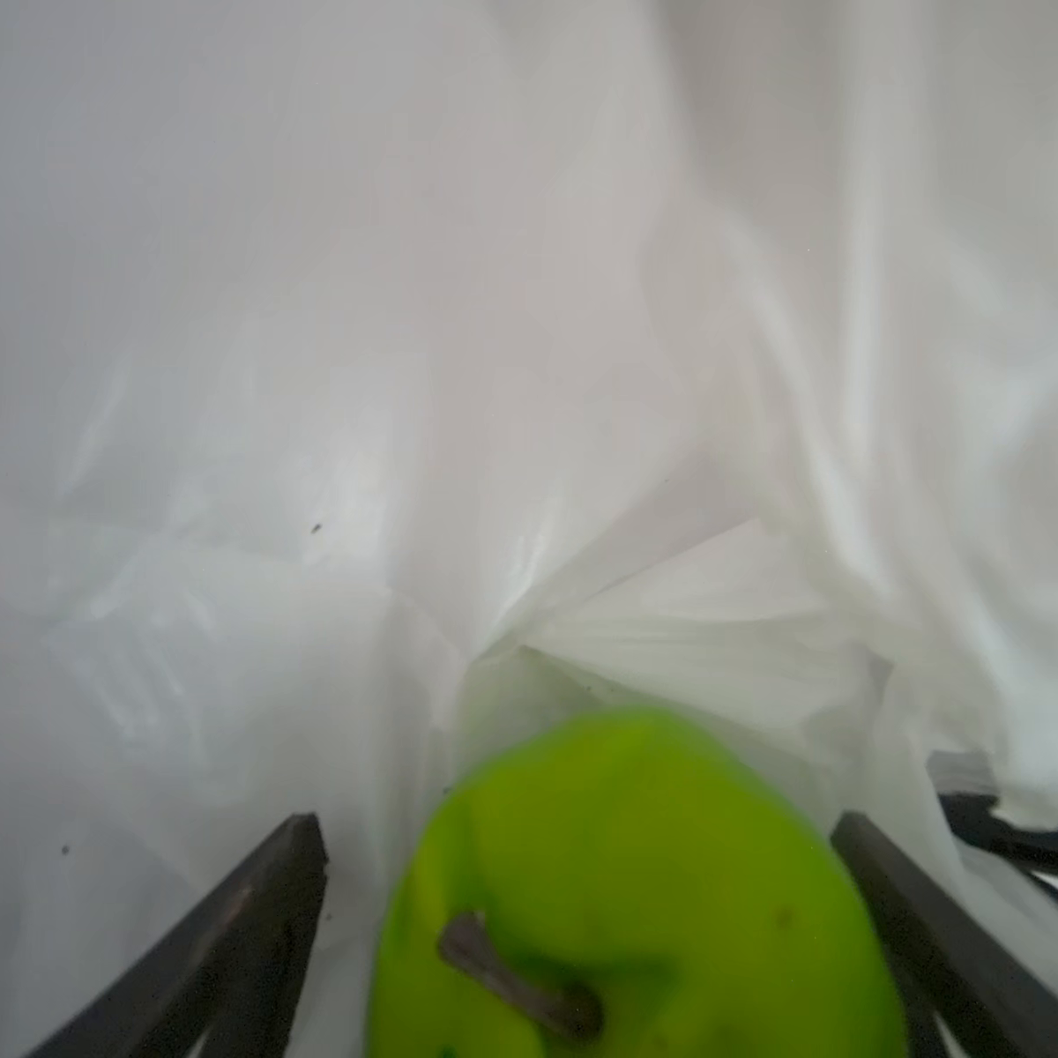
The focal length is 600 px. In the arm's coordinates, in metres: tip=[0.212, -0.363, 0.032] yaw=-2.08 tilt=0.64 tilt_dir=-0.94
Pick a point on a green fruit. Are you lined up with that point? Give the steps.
Green fruit: pixel (637, 916)
Spot straight below the gripper: (570, 857)
Gap right in the image ≈ 0.002 m
Gap up in the image ≈ 0.002 m
Image right, in the arm's axes = (cos(yaw), sin(yaw)) = (cos(-2.08), sin(-2.08)) = (-0.487, -0.873)
Image up, in the arm's axes = (-sin(yaw), cos(yaw)) = (0.873, -0.487)
Move = gap right × image right + gap up × image up = 0.002 × (-0.487, -0.873) + 0.002 × (0.873, -0.487) = (0.001, -0.003) m
New position = tip + move = (0.212, -0.363) + (0.001, -0.003) = (0.213, -0.366) m
Length of the move = √(0.001² + (-0.003)²) = 0.003 m
Lined up (within 0.02 m)? 0.003 < 0.02, so yes
